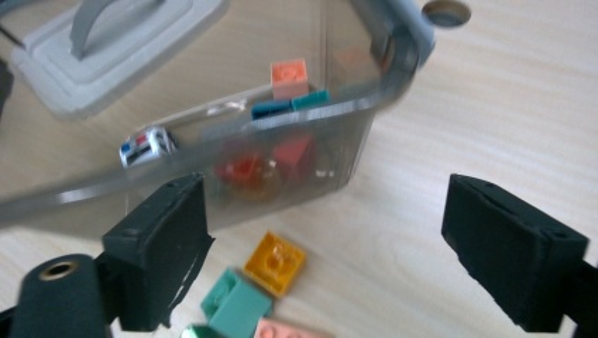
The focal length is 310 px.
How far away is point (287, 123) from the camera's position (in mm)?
124

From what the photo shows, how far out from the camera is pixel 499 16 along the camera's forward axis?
1.024 ft

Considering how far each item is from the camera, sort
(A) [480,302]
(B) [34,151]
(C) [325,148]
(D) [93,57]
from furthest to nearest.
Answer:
(D) [93,57] → (B) [34,151] → (A) [480,302] → (C) [325,148]

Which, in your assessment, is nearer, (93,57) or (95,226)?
(95,226)

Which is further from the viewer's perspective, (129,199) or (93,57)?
(93,57)

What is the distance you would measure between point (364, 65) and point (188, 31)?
250 mm

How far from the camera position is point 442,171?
243 millimetres

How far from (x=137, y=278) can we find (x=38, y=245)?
270mm

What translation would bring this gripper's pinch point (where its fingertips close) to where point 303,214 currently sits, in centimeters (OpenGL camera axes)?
(-0.4, -2.7, -12.8)

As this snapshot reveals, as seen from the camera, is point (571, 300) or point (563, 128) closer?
point (571, 300)

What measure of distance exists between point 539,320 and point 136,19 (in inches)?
17.56

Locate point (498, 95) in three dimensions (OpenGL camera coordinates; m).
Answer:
(0.178, 0.066, -0.269)

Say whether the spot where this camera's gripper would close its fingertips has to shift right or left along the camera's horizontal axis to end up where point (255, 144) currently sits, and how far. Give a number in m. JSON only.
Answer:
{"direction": "left", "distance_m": 0.026}

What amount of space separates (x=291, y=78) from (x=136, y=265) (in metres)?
0.230

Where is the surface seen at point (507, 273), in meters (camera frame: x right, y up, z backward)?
(0.050, -0.025, -0.072)

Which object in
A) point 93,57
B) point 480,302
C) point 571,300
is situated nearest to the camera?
point 571,300

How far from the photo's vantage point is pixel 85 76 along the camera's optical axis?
0.330 meters

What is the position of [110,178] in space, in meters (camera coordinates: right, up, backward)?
(-0.075, -0.003, -0.122)

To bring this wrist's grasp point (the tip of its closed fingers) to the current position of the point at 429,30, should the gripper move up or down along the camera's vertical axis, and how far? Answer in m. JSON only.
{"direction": "up", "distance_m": 0.082}

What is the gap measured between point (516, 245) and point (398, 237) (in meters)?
0.161

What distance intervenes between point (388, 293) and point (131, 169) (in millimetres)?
176

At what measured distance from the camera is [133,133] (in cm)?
29.8

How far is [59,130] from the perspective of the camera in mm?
315

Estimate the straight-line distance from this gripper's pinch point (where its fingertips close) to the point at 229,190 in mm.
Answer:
87

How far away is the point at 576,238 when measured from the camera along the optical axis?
61 millimetres

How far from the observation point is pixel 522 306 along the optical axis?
68 millimetres

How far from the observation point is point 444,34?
30.9 centimetres
